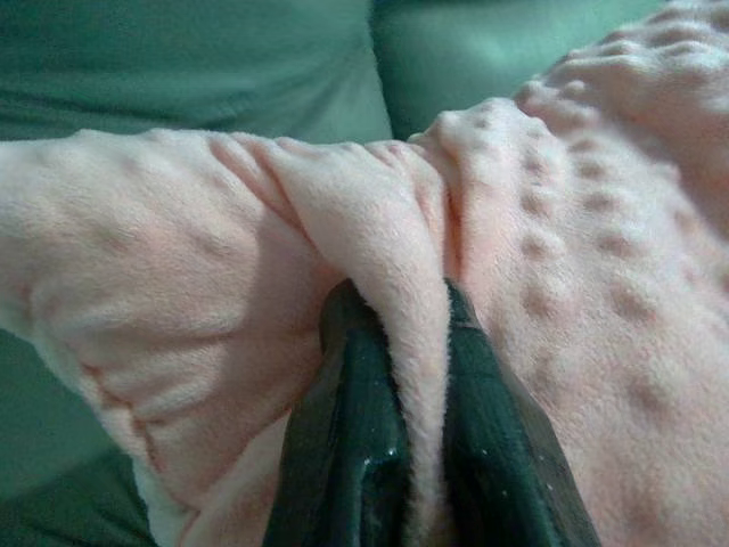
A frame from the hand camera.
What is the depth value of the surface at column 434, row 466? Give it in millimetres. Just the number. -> 59
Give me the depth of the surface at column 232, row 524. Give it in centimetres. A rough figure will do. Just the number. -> 8
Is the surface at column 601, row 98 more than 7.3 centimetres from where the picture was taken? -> Yes.
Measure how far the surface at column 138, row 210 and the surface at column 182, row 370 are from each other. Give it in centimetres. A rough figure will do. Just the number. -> 3
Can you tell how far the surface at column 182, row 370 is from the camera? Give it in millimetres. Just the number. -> 97
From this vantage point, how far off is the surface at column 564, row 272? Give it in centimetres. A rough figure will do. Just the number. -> 10
